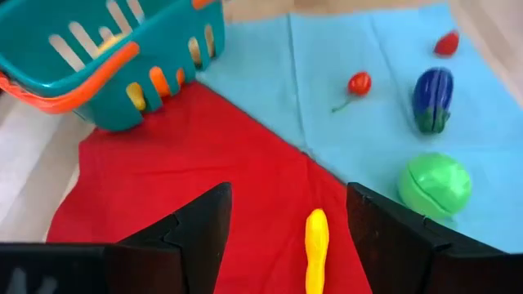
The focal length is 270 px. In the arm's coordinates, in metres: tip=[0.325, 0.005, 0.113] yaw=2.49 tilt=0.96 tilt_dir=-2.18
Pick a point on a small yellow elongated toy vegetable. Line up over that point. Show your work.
Small yellow elongated toy vegetable: at (315, 250)
Spot straight below the gripper: (287, 258)
Offset right in the image ~ 0.021 m
Offset up in the image ~ 0.004 m
Image right, in the arm's axes = (cos(yaw), sin(yaw)) = (cos(2.49), sin(2.49)) = (-0.795, 0.606)
Image up, in the arm's axes = (-sin(yaw), cos(yaw)) = (-0.606, -0.795)
Move = offset right * image right + offset up * image up = 0.021 * (-0.795, 0.606) + 0.004 * (-0.606, -0.795) = (-0.019, 0.010) m
Goal = tip + move = (0.325, 0.005) + (-0.019, 0.010) = (0.306, 0.015) m
Distance to move = sqrt((-0.019)**2 + 0.010**2) = 0.021 m
Lined up to begin with (within 0.02 m)? 0.021 >= 0.02, so no
